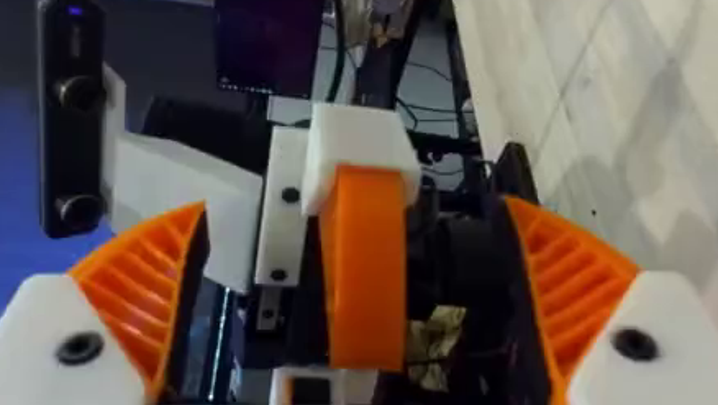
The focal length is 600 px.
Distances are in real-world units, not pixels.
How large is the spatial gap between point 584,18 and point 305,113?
236.1 cm

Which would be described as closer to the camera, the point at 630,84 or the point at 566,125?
the point at 630,84

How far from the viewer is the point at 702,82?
0.282 m

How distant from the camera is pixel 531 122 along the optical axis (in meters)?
0.458

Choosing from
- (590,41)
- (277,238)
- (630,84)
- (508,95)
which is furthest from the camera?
(508,95)

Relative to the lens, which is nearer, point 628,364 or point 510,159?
point 628,364

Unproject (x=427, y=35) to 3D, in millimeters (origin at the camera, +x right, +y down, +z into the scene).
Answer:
(293, -725, 2586)

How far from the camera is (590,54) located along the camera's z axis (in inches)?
15.02

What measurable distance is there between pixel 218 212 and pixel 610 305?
0.624ft

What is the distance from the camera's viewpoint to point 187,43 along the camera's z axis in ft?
9.144

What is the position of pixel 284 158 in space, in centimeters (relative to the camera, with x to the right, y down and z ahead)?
(-3.1, -1.8, 24.8)

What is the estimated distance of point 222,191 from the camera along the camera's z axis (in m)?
0.273

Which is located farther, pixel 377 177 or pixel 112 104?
pixel 112 104

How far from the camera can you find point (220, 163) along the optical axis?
0.945 feet

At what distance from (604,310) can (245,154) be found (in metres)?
0.231

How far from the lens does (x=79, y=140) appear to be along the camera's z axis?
11.21 inches

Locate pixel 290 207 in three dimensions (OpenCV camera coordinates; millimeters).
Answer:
(-29, 2, 250)

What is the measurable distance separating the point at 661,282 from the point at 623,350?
24 mm

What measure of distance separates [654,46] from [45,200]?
0.322 m

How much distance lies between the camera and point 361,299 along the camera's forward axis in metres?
0.161

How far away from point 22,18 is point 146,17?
0.541 metres

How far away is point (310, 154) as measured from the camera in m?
0.215

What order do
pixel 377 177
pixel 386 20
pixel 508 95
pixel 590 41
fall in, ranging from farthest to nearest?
1. pixel 386 20
2. pixel 508 95
3. pixel 590 41
4. pixel 377 177
